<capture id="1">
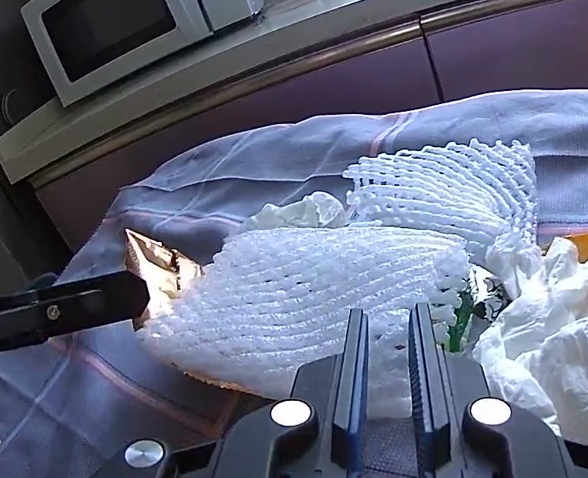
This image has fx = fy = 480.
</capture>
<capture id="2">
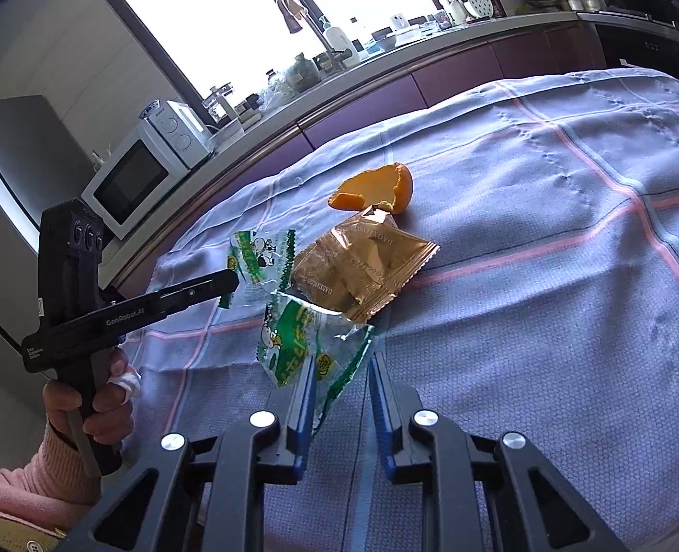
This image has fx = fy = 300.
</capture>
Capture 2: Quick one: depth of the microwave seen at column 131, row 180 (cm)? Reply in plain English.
The distance from the camera to the microwave seen at column 131, row 180 is 74.5 centimetres.
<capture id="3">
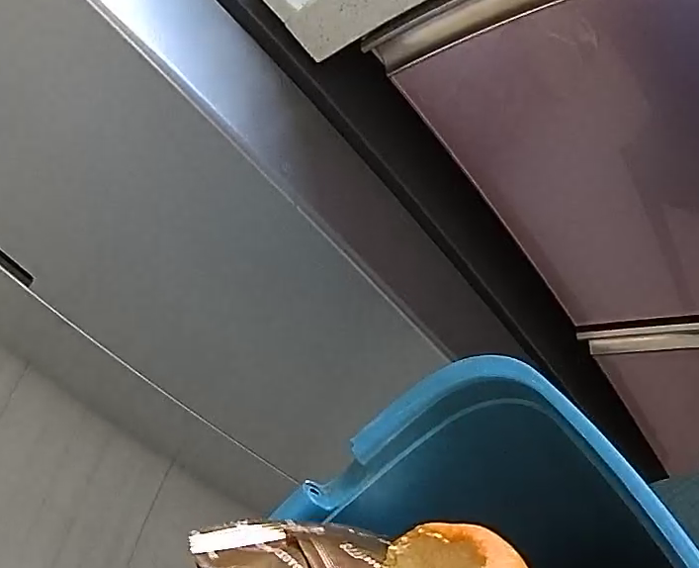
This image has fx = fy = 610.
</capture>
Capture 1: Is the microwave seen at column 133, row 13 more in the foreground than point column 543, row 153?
no
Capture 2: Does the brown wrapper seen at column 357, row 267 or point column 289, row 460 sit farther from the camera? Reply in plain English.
Between the brown wrapper seen at column 357, row 267 and point column 289, row 460, the one lying at greater depth is the brown wrapper seen at column 357, row 267.
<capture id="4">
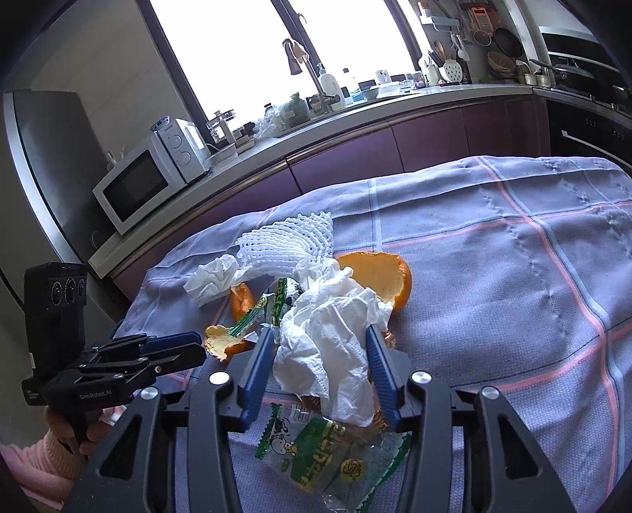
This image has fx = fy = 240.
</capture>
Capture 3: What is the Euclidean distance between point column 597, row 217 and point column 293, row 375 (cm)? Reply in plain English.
The segment joining point column 597, row 217 and point column 293, row 375 has a length of 35.0 centimetres.
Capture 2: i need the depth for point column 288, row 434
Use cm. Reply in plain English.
Point column 288, row 434 appears at a camera distance of 7.3 centimetres.
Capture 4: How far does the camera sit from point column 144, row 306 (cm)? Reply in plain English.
Along the camera's viewing axis, point column 144, row 306 is 33.5 centimetres out.
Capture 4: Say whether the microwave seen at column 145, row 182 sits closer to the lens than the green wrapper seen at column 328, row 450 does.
no
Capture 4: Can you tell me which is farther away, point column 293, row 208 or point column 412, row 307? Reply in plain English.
Comparing how far point column 293, row 208 and point column 412, row 307 are from the camera, the farther is point column 293, row 208.
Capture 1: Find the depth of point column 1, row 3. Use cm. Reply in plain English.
Relative to the camera, point column 1, row 3 sits at a depth of 80.7 centimetres.
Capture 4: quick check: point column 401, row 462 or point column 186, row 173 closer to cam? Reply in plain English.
Of point column 401, row 462 and point column 186, row 173, nearest the camera position is point column 401, row 462.
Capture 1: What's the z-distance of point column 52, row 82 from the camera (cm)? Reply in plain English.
Relative to the camera, point column 52, row 82 sits at a depth of 93.1 centimetres.
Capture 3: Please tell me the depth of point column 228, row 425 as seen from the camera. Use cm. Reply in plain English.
From where the picture was taken, point column 228, row 425 is about 85.0 centimetres away.
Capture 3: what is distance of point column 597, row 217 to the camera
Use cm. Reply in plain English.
The depth of point column 597, row 217 is 44.7 centimetres.
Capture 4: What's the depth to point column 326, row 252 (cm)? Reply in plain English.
Point column 326, row 252 appears at a camera distance of 23.6 centimetres.
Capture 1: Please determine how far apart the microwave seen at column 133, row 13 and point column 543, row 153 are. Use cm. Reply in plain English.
Measured point to point, the microwave seen at column 133, row 13 and point column 543, row 153 are 78.7 centimetres apart.
